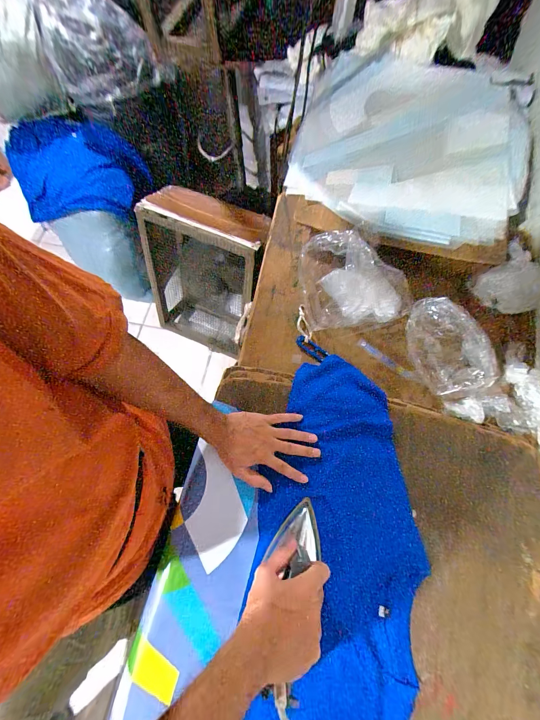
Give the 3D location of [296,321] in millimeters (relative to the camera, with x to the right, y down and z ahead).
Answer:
(58, -84, 634)

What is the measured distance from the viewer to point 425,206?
62.3 centimetres

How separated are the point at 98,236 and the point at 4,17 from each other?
0.696 m

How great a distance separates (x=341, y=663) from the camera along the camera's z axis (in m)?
0.420

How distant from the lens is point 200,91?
1047mm

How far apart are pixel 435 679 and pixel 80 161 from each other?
1750 millimetres

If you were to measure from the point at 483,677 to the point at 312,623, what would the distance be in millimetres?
313

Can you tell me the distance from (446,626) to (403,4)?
1336 millimetres

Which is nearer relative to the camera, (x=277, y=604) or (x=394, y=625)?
(x=277, y=604)

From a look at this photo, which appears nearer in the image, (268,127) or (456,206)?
(456,206)

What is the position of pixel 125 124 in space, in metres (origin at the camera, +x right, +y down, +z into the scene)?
(-0.548, -0.888, 1.091)

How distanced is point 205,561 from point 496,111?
119.9 cm

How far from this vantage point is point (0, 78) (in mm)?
1035

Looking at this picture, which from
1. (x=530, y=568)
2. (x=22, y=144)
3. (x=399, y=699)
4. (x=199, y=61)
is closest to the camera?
(x=399, y=699)

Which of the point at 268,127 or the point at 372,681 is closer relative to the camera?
the point at 372,681

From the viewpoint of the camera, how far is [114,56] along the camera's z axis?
88.6cm

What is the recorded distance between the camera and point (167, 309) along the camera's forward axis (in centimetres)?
141.8

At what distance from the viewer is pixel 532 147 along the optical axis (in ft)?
2.323

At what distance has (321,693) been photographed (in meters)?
0.412

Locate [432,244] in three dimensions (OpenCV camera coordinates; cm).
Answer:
(34.4, -24.4, 60.9)

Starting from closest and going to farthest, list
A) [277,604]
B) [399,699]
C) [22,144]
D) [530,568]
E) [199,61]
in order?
[277,604] < [399,699] < [530,568] < [199,61] < [22,144]

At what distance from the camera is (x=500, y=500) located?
0.500m

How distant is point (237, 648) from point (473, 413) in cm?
52.0
